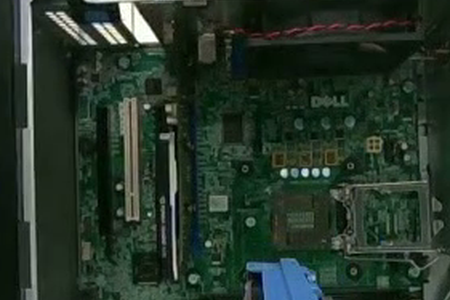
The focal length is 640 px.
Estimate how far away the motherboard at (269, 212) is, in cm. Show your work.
True size ≈ 24.5 cm
Edges: (79, 215), (430, 210)
Size in the image = √((430 - 79)² + (215 - 210)²) = 351 px
Distance from the camera = focal length · true size / size in the image = 640 · 24.5 / 351 = 44.7 cm
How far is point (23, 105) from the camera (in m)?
0.301
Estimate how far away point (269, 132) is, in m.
0.453
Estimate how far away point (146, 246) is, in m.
0.452
